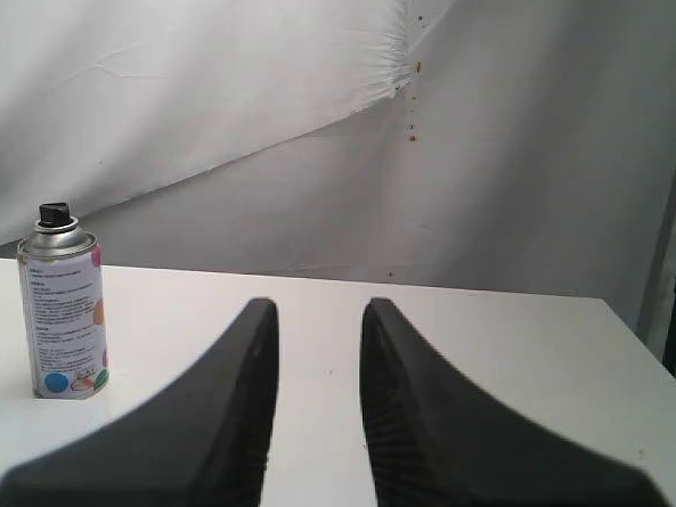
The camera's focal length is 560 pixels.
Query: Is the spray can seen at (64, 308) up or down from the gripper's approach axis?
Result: Down
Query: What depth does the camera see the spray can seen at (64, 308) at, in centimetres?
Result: Around 44.4 centimetres
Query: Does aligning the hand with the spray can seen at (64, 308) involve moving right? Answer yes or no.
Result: No
